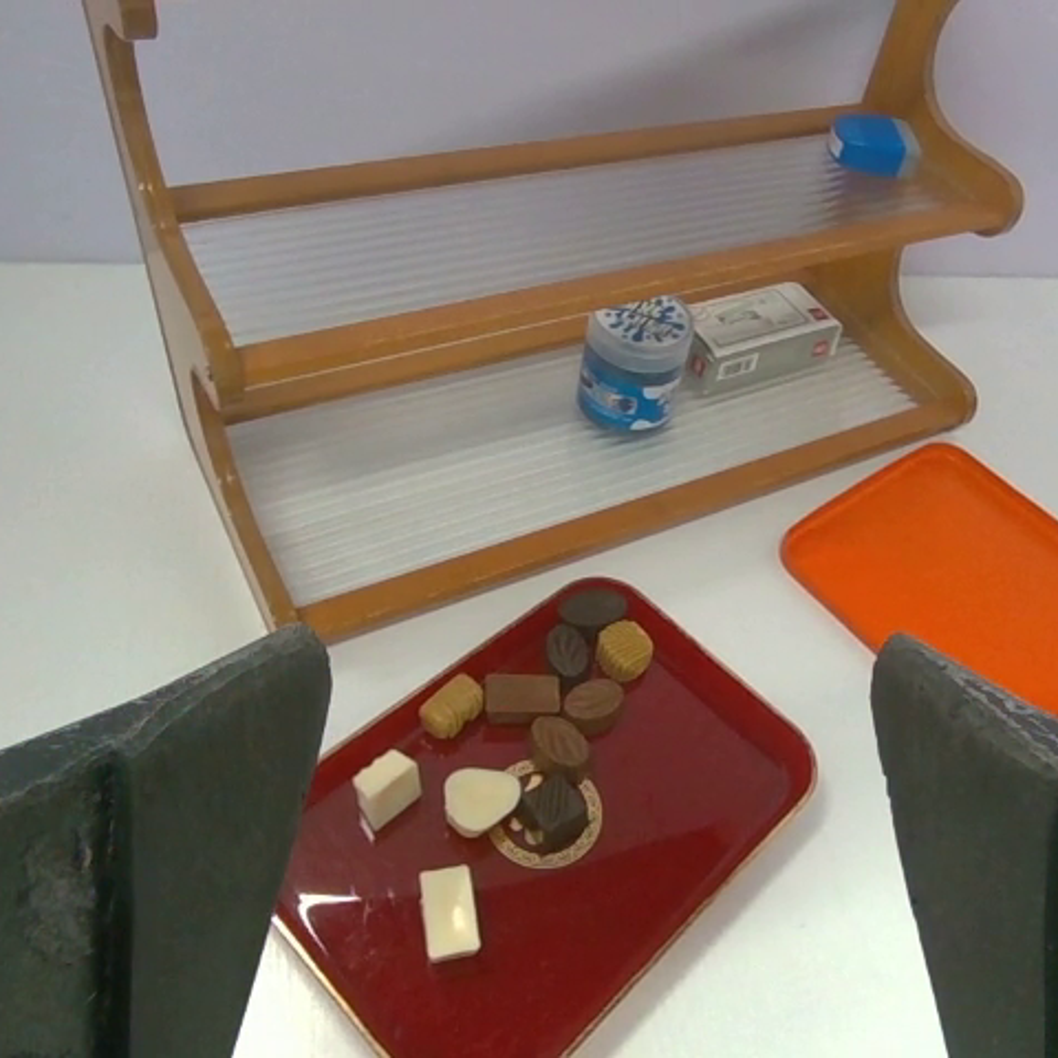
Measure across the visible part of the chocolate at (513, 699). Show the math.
Actual size ≈ 3.6 cm
Opposite edges: (486, 699), (558, 699)
Size in pixels = 558 - 486 = 72 px
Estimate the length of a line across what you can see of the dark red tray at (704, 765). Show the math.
Actual size ≈ 23.9 cm
Opposite edges: (348, 1011), (692, 642)
Size in pixels = √((692 - 348)² + (1011 - 642)²) = 504 px
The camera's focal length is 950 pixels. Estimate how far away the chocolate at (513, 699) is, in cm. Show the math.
Distance = focal length · actual size / size in pixels = 950 · 3.6 / 72 = 47.5 cm
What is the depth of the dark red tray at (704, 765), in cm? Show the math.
Distance = focal length · actual size / size in pixels = 950 · 23.9 / 504 = 45.0 cm
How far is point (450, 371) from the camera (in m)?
0.64
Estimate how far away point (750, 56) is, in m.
0.64
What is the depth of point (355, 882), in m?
0.41
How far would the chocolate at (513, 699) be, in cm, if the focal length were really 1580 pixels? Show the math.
Distance = focal length · actual size / size in pixels = 1580 · 3.6 / 72 = 79.0 cm
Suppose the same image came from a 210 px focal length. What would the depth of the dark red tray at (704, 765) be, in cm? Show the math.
Distance = focal length · actual size / size in pixels = 210 · 23.9 / 504 = 10.0 cm
